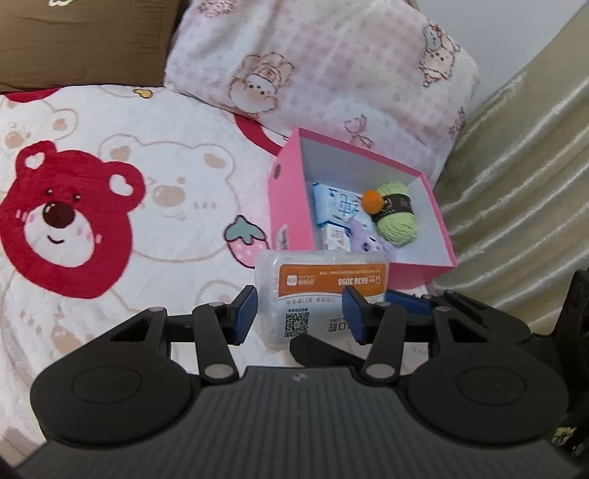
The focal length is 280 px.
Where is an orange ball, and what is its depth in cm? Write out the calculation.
Location: (373, 202)
Endpoints: (363, 194), (380, 210)
Size in pixels = √((380 − 363)² + (210 − 194)²) = 23 px
True size ≈ 4.1 cm
Distance = focal length × true size / size in pixels = 280 × 4.1 / 23 = 49.9 cm
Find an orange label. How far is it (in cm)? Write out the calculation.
Location: (295, 278)
Endpoints: (332, 264), (332, 293)
Size in pixels = 293 − 264 = 29 px
True size ≈ 1.6 cm
Distance = focal length × true size / size in pixels = 280 × 1.6 / 29 = 15.4 cm
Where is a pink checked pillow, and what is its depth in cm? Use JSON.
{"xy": [373, 75], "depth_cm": 44.7}
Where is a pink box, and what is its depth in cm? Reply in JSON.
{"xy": [311, 157], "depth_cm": 44.2}
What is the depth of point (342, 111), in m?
0.485
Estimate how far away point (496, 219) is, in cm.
67.5
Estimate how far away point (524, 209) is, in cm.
55.3
